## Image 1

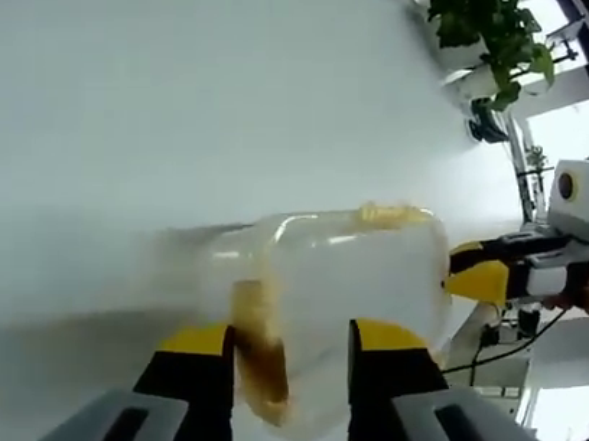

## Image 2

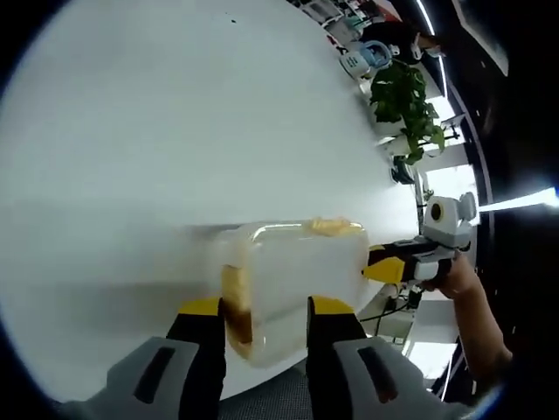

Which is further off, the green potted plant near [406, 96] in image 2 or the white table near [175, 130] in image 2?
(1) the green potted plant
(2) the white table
(1)
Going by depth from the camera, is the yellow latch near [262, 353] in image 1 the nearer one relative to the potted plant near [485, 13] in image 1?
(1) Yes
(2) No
(1)
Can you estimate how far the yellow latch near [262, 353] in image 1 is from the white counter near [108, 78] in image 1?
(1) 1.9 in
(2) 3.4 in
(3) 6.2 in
(3)
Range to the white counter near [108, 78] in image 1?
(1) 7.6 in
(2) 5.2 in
(2)
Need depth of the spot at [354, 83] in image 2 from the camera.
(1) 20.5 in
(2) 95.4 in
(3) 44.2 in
(1)
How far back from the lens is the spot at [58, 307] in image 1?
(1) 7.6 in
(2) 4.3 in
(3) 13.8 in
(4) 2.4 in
(2)
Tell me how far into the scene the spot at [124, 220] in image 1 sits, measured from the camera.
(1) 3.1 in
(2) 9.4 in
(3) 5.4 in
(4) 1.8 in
(3)
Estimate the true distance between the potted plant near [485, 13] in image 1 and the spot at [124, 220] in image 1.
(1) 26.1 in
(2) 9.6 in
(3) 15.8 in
(1)
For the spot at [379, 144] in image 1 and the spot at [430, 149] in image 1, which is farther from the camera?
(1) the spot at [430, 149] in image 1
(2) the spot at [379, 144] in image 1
(1)
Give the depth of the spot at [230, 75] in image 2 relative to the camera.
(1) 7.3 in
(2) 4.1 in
(1)
